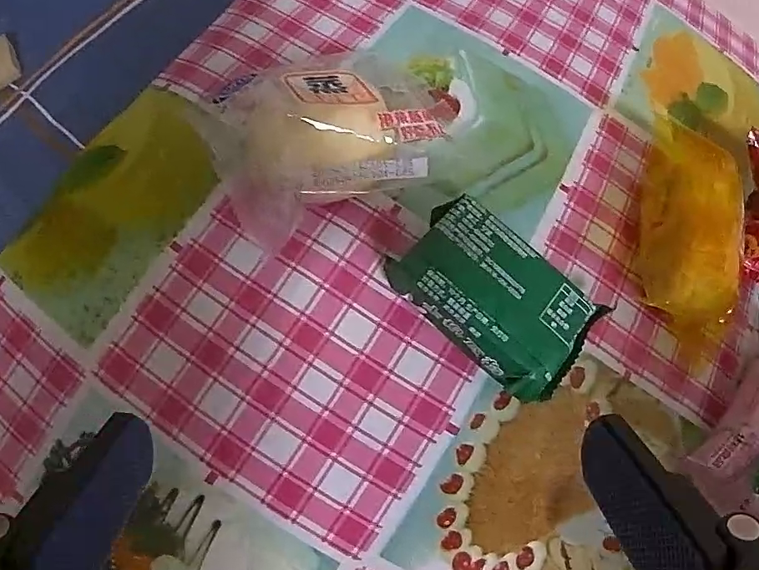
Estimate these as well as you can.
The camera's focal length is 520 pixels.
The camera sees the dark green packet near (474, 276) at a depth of 17.8 cm.
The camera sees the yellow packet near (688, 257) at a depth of 17.5 cm.
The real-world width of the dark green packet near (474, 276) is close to 4.5 cm.
